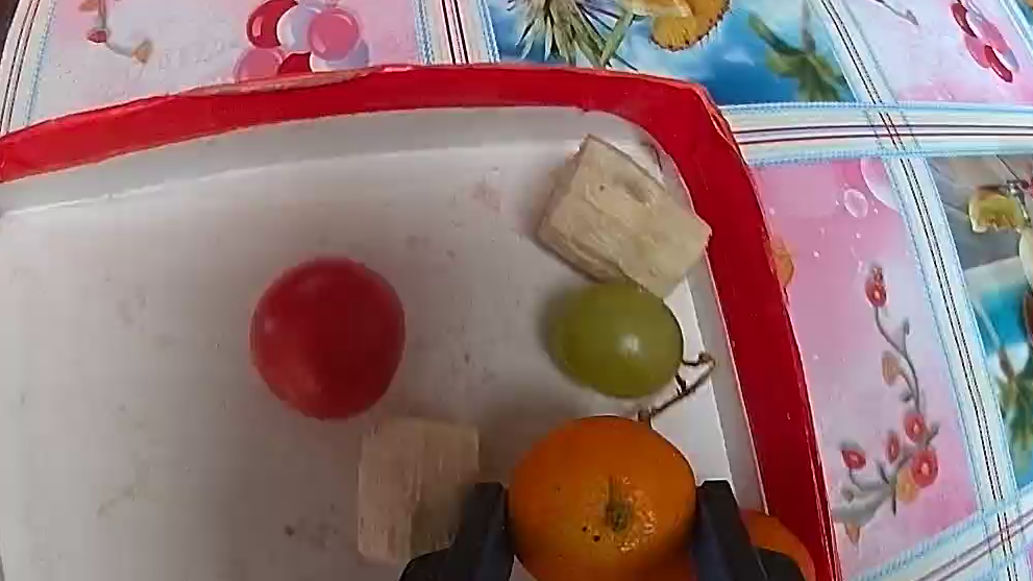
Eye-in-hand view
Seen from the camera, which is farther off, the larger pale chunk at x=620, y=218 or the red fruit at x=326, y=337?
the larger pale chunk

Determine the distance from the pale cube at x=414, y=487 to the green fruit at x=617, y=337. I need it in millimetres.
53 millimetres

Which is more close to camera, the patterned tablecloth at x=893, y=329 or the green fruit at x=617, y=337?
the green fruit

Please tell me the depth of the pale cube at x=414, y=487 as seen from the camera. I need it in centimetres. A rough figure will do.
12 centimetres

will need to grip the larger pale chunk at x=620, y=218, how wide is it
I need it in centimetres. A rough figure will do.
4 centimetres

